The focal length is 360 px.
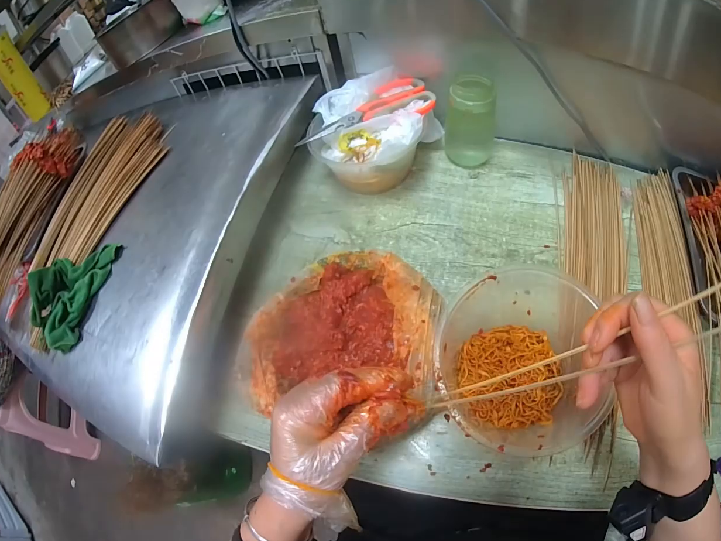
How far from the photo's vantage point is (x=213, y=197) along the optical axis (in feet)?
1.43

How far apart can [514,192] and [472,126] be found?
117 mm

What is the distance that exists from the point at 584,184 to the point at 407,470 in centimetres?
48.2

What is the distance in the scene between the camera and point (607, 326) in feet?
0.55

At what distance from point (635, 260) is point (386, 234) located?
1.200ft

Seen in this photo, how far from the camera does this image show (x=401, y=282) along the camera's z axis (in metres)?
0.38

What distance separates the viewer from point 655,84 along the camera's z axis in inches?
14.99

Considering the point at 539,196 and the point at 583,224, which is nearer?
the point at 583,224

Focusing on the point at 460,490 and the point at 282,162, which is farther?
the point at 282,162

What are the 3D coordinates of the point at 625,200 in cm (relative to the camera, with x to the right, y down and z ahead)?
(41.5, -12.6, 45.1)

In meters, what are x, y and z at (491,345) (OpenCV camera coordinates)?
(0.140, 0.080, 0.363)

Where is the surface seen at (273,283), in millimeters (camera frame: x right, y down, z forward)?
(-123, 17, 498)

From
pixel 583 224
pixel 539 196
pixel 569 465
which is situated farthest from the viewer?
pixel 539 196

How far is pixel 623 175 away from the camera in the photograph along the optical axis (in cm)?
48.0

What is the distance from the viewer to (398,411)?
0.23 metres

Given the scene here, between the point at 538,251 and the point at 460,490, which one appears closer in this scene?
the point at 460,490

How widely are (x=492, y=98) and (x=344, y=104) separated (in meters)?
0.21

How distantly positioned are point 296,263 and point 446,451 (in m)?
0.32

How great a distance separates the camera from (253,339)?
1.275ft

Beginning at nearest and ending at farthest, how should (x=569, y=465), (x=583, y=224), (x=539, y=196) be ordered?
(x=569, y=465)
(x=583, y=224)
(x=539, y=196)

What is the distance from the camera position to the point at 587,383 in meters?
0.18

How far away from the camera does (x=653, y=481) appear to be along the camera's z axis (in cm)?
16.9

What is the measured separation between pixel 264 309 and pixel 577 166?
511mm
